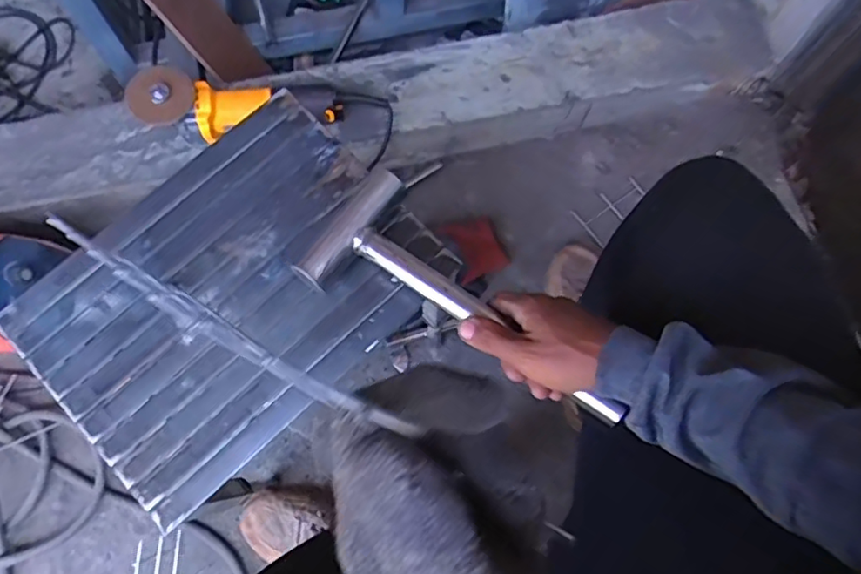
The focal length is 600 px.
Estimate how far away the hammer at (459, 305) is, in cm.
49.7
